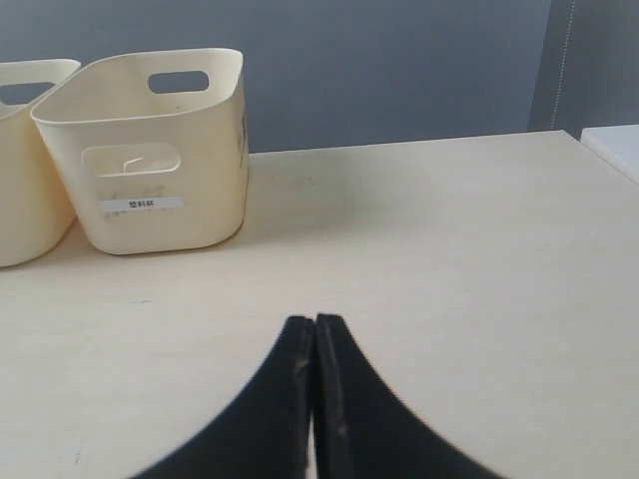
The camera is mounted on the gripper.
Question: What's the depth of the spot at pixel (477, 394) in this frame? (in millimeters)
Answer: Around 328 millimeters.

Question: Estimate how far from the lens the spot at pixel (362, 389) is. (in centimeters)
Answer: Around 8.3 centimeters.

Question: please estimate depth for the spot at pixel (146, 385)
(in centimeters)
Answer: Around 35.0 centimeters.

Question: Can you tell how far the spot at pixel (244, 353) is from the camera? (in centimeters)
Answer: Around 37.0 centimeters.

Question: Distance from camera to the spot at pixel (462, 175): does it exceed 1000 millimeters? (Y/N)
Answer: N.

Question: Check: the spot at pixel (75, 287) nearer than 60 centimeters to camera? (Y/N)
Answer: Y.

